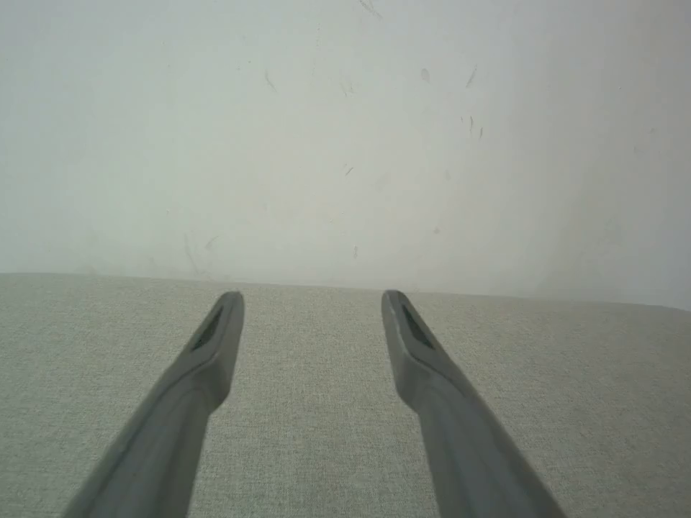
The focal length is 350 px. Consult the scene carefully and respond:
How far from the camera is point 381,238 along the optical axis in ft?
1.886

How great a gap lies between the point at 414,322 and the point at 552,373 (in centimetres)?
30.5

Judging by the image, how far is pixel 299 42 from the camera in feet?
1.447

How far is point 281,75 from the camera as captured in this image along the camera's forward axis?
1.496 feet

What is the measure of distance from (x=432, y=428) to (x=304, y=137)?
1.560 ft

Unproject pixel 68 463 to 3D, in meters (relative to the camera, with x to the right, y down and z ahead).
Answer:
(-0.162, 0.121, 0.197)

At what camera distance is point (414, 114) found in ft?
1.631

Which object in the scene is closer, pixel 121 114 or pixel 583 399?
pixel 583 399

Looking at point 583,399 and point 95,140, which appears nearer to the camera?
point 583,399

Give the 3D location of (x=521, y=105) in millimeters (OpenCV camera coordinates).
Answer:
(249, -218, 507)

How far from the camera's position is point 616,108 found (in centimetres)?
52.4

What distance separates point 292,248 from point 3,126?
435 mm

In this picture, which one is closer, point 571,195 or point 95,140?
point 95,140

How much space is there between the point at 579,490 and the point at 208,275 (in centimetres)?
52.0

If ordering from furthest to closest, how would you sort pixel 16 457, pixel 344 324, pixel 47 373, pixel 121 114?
1. pixel 121 114
2. pixel 344 324
3. pixel 47 373
4. pixel 16 457

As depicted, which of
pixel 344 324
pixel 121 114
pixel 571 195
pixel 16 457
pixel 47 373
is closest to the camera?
pixel 16 457

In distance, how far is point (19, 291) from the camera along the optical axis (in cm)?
36.8

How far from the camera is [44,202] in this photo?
1.616 ft

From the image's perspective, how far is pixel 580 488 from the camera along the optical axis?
0.229 metres

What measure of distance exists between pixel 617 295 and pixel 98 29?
3.020ft

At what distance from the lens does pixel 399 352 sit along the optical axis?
0.085m

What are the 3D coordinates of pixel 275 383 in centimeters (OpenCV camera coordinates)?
(-5.5, 9.6, 27.5)
